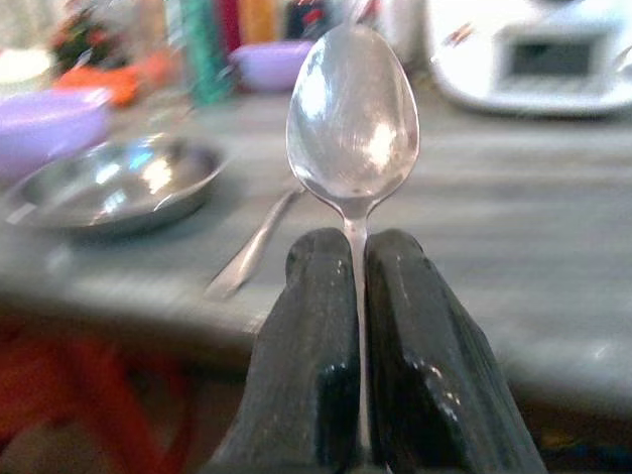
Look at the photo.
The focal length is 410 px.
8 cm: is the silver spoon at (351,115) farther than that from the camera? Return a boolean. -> true
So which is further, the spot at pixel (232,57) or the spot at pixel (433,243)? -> spot at pixel (232,57)
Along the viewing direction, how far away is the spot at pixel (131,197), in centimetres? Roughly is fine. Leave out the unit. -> 36
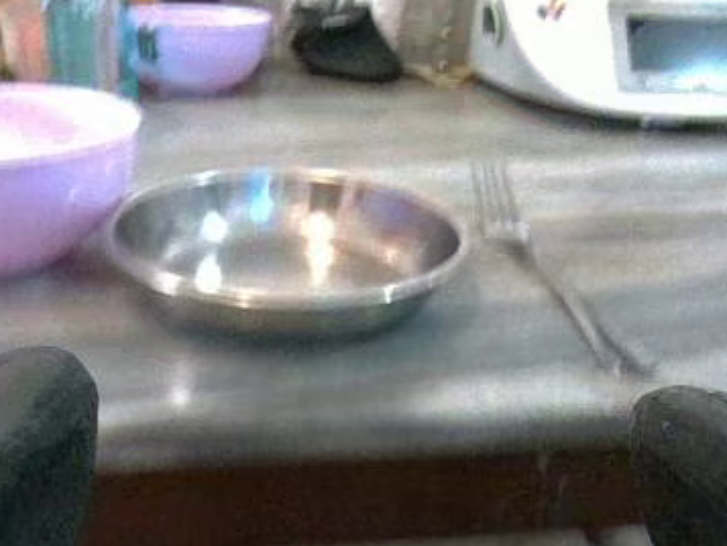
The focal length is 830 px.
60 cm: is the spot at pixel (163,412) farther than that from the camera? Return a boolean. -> false
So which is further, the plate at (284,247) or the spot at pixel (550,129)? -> spot at pixel (550,129)
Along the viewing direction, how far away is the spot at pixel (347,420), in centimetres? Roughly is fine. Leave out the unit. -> 29
